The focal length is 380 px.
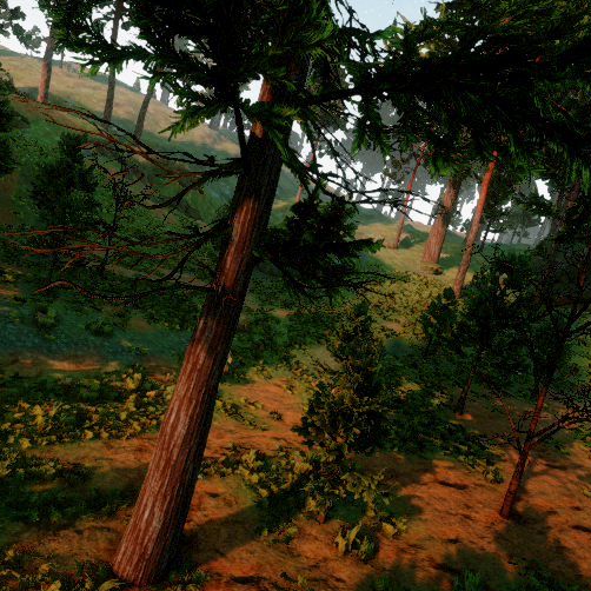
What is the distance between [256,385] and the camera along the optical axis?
13.6m

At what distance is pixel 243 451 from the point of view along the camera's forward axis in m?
9.04

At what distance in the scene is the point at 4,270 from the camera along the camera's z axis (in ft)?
49.3

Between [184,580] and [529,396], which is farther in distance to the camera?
[529,396]

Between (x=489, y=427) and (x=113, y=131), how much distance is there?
67125 millimetres

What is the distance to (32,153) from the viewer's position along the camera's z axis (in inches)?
1138

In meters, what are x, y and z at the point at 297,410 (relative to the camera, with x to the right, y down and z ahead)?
(0.09, 3.78, 12.12)

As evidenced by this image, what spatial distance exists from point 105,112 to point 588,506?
6273 cm

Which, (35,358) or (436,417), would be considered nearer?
(35,358)

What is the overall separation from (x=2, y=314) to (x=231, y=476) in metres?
9.18

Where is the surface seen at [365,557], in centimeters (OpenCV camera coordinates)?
(121, 451, 614)

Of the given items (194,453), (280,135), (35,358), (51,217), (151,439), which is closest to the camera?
(280,135)

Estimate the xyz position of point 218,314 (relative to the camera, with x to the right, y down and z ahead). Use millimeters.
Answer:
(-960, 262, 4844)

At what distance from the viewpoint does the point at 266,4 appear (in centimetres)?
308

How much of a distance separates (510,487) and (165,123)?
82079 mm

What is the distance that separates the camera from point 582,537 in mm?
7566

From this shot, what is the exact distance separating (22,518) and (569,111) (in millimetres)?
38743

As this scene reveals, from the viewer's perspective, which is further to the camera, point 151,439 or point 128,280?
point 128,280

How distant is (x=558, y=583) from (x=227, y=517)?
6.02m

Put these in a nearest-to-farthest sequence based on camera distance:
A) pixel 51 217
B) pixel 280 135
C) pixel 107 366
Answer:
pixel 280 135 < pixel 107 366 < pixel 51 217

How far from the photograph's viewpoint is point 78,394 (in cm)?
985

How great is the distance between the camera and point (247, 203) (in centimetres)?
476

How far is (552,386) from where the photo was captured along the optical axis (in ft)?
60.8
